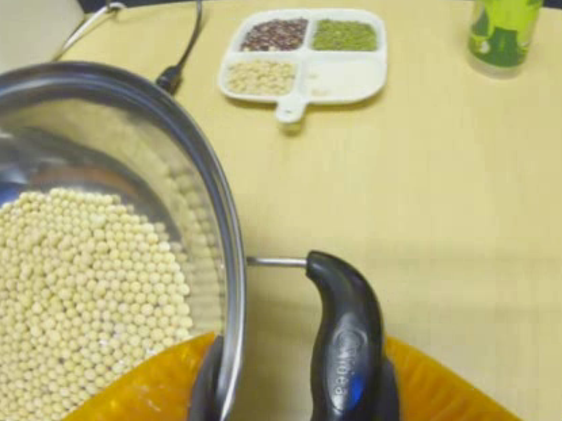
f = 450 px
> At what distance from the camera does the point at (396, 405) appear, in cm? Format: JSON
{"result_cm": 9.7}
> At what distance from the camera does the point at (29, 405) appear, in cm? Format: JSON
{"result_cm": 18.1}
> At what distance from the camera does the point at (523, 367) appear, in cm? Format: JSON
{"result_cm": 22.8}
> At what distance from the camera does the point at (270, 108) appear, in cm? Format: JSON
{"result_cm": 38.9}
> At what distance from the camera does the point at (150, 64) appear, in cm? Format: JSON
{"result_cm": 45.3}
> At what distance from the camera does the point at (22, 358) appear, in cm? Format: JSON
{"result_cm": 19.6}
